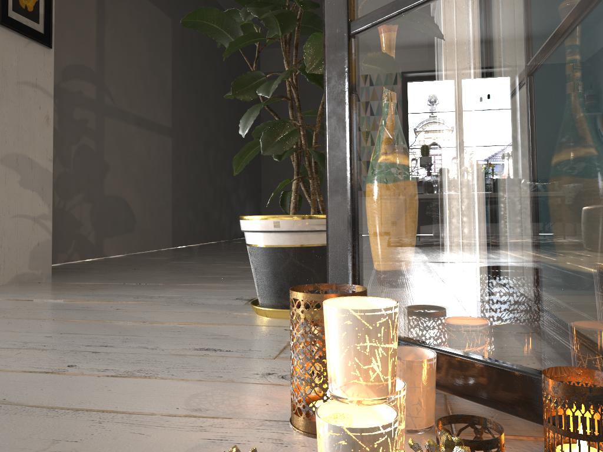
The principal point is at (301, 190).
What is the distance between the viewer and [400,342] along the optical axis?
0.89 metres

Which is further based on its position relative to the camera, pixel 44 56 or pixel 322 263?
pixel 44 56

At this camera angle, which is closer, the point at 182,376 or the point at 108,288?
the point at 182,376

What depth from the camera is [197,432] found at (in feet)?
2.32

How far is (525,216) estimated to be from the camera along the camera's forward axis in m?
0.72

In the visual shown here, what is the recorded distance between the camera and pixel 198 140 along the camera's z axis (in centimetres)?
580

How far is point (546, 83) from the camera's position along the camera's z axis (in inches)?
27.3

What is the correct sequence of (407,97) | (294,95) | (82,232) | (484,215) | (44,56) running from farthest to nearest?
1. (82,232)
2. (44,56)
3. (294,95)
4. (407,97)
5. (484,215)

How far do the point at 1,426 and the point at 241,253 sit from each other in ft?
11.2

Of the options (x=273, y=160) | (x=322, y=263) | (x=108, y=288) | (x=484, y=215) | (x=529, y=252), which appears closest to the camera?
(x=529, y=252)

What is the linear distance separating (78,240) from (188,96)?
238 centimetres

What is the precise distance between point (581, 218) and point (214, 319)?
1079 millimetres

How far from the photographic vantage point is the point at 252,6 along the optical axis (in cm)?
153

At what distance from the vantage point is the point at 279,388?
0.88 metres

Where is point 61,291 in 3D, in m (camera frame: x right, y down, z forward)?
(-0.98, 0.41, 2.12)

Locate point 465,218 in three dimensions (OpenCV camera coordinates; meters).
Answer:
(0.25, 0.04, 0.80)

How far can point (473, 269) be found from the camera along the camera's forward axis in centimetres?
79

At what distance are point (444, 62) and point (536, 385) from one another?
49cm

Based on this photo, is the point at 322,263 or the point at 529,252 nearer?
the point at 529,252

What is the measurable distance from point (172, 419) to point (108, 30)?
389cm

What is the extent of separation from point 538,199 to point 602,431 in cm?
29

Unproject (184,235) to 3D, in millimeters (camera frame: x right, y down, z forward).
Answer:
(-1207, 466, 5354)

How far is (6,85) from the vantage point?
2.41 meters
